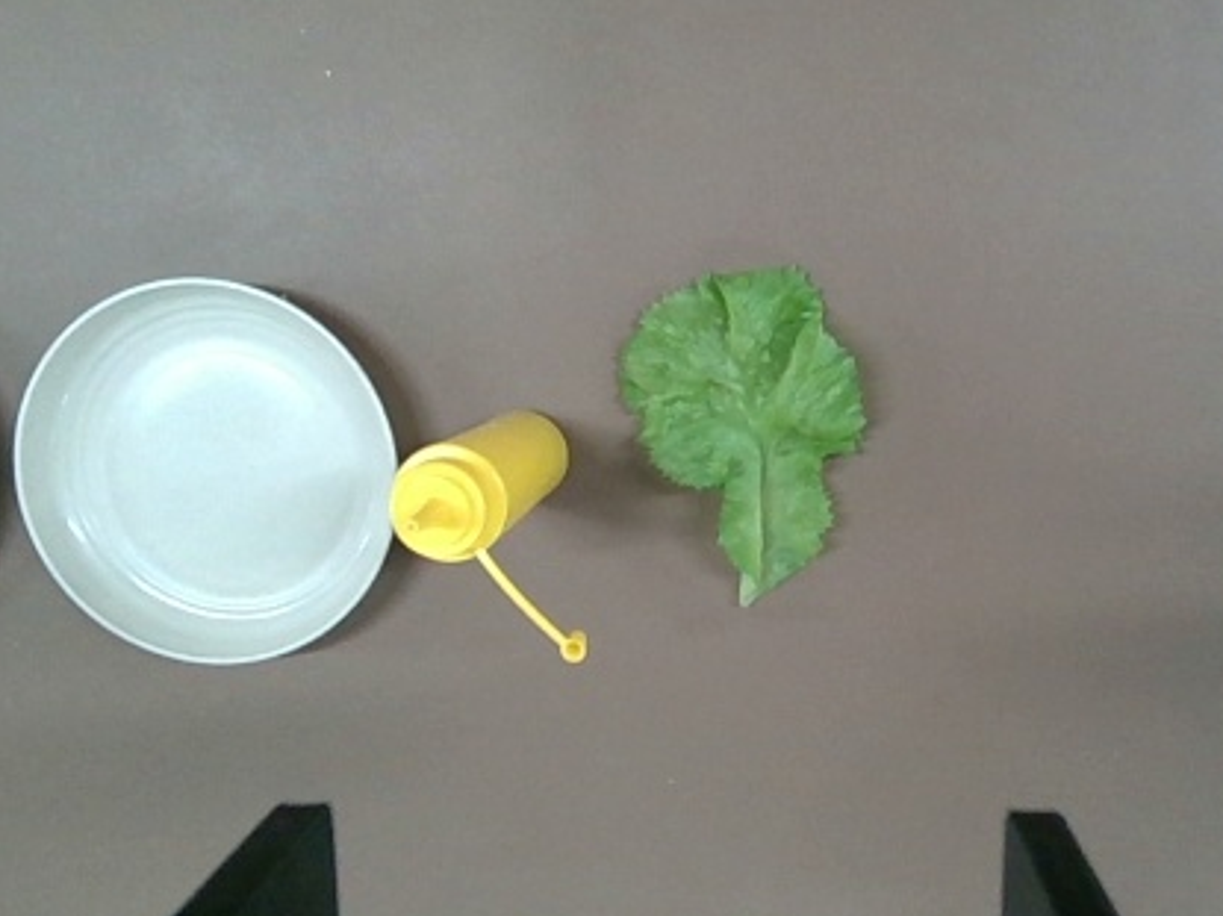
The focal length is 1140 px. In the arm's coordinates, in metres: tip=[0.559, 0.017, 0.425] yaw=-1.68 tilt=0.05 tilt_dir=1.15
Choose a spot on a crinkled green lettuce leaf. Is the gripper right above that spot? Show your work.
Crinkled green lettuce leaf: pixel (750, 413)
Spot straight below the gripper: (761, 459)
Offset right in the image ≈ -0.005 m
Offset up in the image ≈ 0.023 m
Image right, in the arm's axes = (cos(yaw), sin(yaw)) = (cos(-1.68), sin(-1.68)) = (-0.109, -0.994)
Image up, in the arm's axes = (-sin(yaw), cos(yaw)) = (0.994, -0.109)
Move = offset right * image right + offset up * image up = -0.005 * (-0.109, -0.994) + 0.023 * (0.994, -0.109) = (0.023, 0.002) m
New position = tip + move = (0.559, 0.017) + (0.023, 0.002) = (0.582, 0.019) m
Length of the move = sqrt(0.023^2 + 0.002^2) = 0.023 m
Lined up (within 0.02 m)? 0.023 >= 0.02, so no
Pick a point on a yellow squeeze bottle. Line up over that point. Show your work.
Yellow squeeze bottle: pixel (478, 490)
Spot straight below the gripper: (761, 459)
Offset right in the image ≈ -0.106 m
Offset up in the image ≈ 0.005 m (as if seen from straight overhead; perspective puts the point's pixel below the landing spot)
Image right, in the arm's axes = (cos(yaw), sin(yaw)) = (cos(-1.68), sin(-1.68)) = (-0.109, -0.994)
Image up, in the arm's axes = (-sin(yaw), cos(yaw)) = (0.994, -0.109)
Move = offset right * image right + offset up * image up = -0.106 * (-0.109, -0.994) + 0.005 * (0.994, -0.109) = (0.017, 0.105) m
New position = tip + move = (0.559, 0.017) + (0.017, 0.105) = (0.576, 0.122) m
Length of the move = sqrt(0.017^2 + 0.105^2) = 0.106 m
Lined up to begin with (within 0.02 m)? 0.106 >= 0.02, so no
